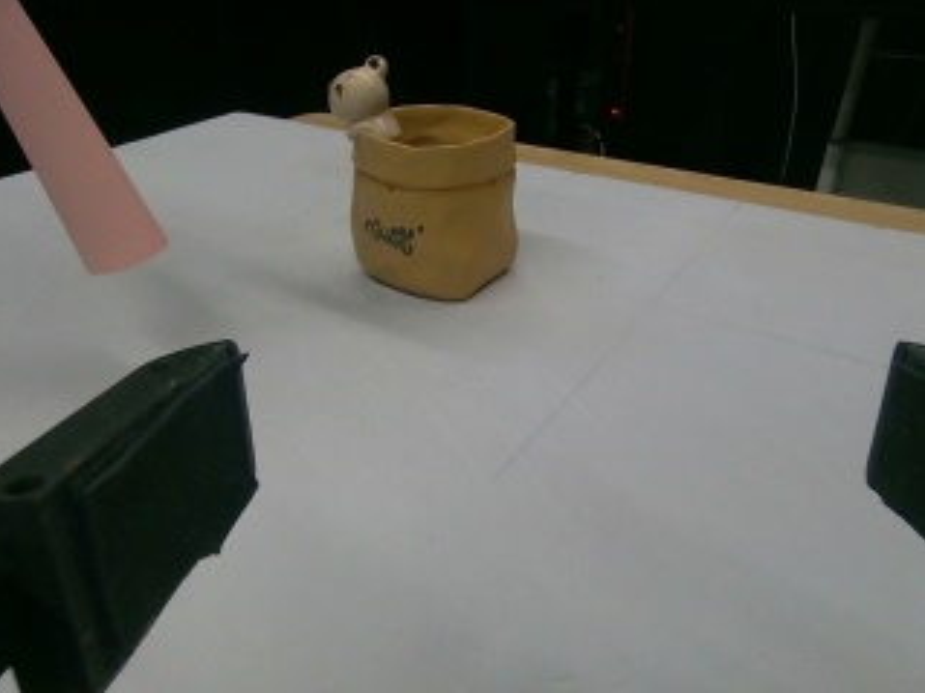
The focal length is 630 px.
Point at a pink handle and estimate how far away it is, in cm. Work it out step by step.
Position in the image: (111, 227)
Edges: (20, 144), (82, 105)
Apparent size = sqrt((82 - 20)^2 + (144 - 105)^2) = 73 px
Real size ≈ 2.5 cm
Distance = focal length * real size / apparent size = 630 * 2.5 / 73 = 21.6 cm
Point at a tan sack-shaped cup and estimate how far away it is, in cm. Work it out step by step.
Position in the image: (433, 216)
Edges: (352, 202), (511, 202)
Apparent size = 511 - 352 = 159 px
Real size ≈ 7.8 cm
Distance = focal length * real size / apparent size = 630 * 7.8 / 159 = 30.9 cm
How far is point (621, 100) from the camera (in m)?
1.955
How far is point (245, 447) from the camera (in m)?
0.084
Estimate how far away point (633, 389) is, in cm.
24.9
